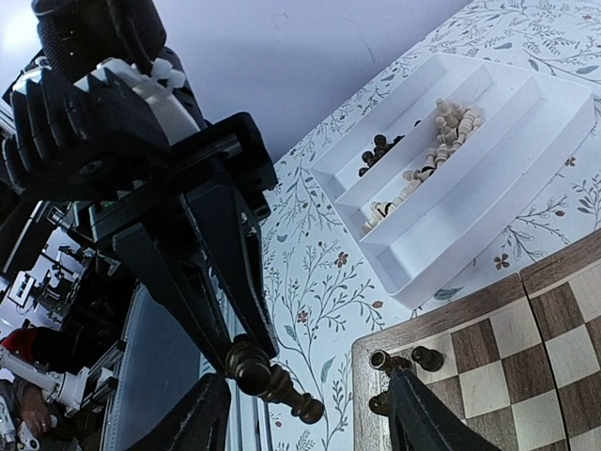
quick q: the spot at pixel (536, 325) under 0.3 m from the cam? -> Yes.
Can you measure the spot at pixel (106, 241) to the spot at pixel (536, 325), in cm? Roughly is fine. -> ~24 cm.
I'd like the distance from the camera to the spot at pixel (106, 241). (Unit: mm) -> ~123 mm.
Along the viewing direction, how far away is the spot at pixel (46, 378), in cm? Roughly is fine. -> ~68 cm.
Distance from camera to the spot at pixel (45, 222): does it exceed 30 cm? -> Yes.
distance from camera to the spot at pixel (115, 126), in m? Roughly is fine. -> ~0.06 m.
